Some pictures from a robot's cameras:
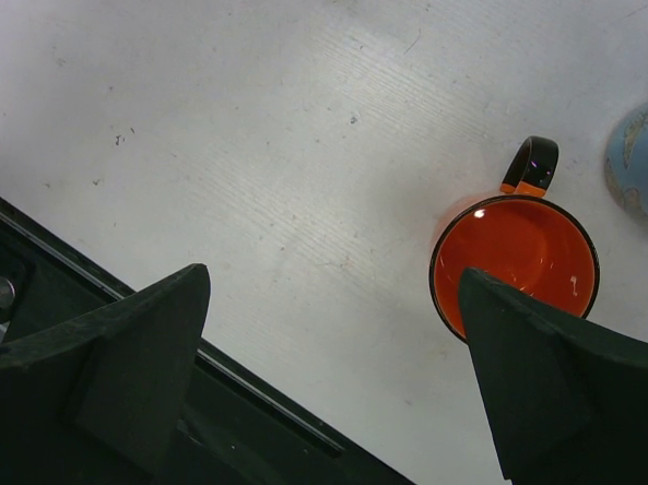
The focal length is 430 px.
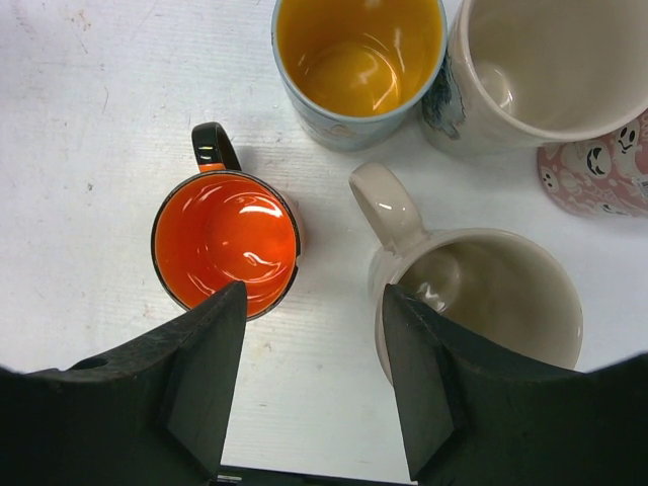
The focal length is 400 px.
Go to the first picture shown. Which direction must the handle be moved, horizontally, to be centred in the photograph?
left

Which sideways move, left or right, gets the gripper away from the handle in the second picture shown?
right

